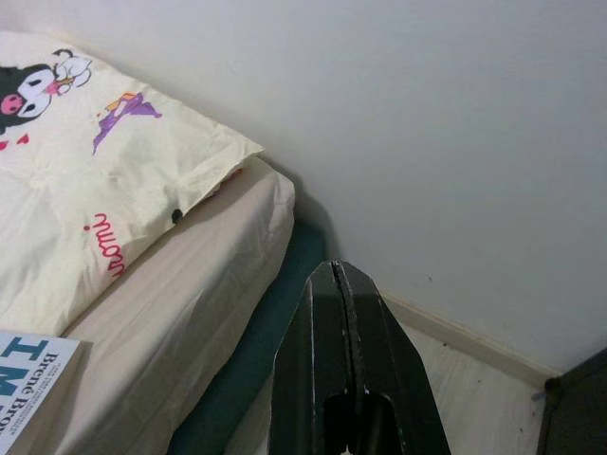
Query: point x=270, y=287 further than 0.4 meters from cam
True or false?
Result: true
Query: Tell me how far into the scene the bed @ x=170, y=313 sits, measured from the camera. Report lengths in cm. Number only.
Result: 50.5
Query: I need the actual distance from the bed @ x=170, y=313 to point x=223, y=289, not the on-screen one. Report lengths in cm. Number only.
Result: 8.4
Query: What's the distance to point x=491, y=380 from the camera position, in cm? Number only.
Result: 79.1
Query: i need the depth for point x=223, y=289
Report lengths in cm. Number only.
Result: 56.4
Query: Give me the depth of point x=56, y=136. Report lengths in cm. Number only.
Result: 63.7
